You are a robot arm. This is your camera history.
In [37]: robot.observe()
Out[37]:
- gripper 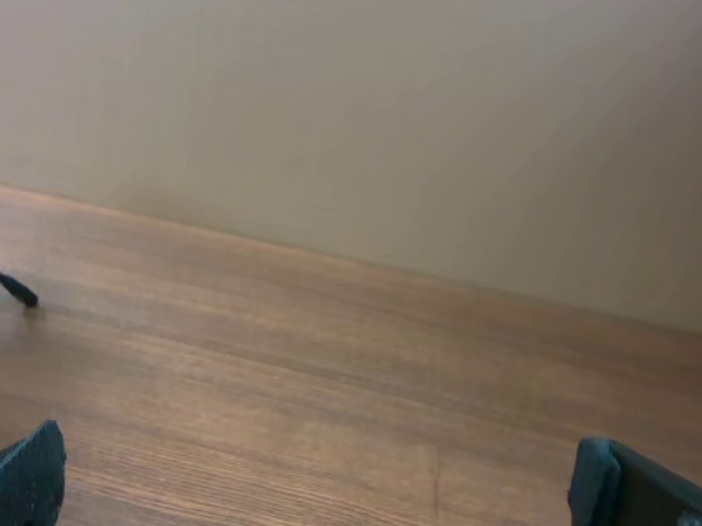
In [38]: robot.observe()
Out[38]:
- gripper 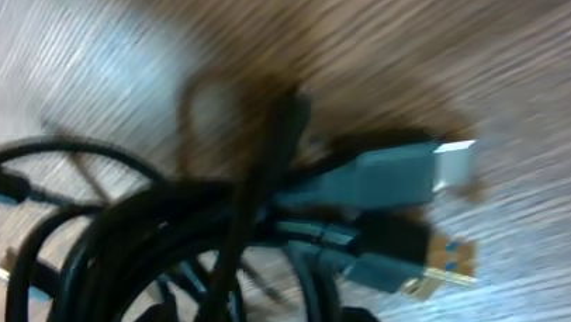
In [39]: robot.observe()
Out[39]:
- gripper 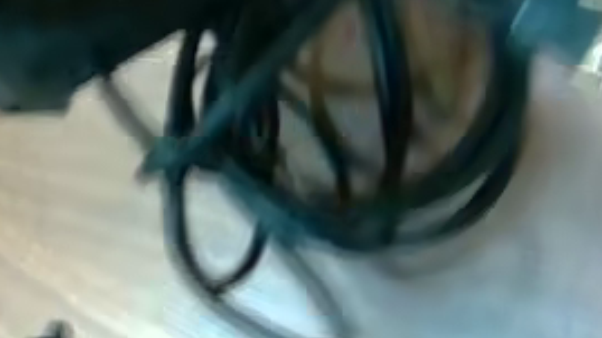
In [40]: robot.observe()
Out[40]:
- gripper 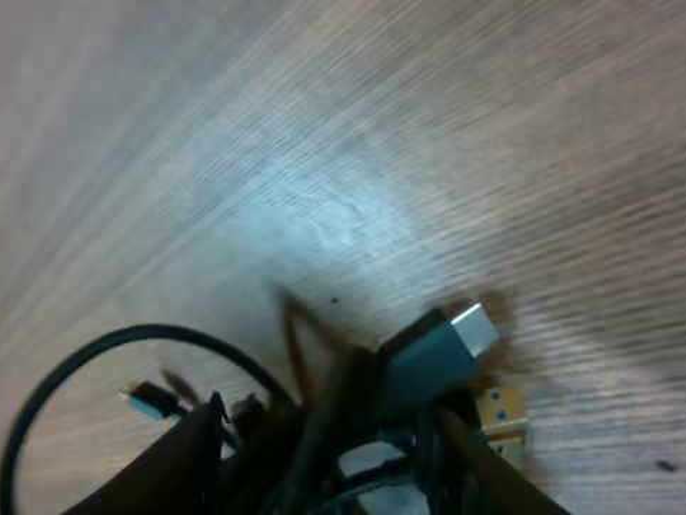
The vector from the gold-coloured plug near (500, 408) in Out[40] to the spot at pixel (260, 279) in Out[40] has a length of 9.9 cm.
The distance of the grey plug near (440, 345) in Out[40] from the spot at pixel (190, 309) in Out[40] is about 12.8 cm.
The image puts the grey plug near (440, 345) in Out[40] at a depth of 13.3 cm.
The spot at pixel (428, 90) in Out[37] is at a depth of 55.7 cm.
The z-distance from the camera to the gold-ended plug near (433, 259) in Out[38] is 12.6 cm.
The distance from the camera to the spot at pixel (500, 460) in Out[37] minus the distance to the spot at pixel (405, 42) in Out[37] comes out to -16.2 cm.
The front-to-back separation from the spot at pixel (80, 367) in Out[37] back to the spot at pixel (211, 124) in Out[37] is 21.6 cm.
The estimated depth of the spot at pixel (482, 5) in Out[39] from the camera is 19.7 cm.
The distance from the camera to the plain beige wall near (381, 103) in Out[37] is 56.6 cm.
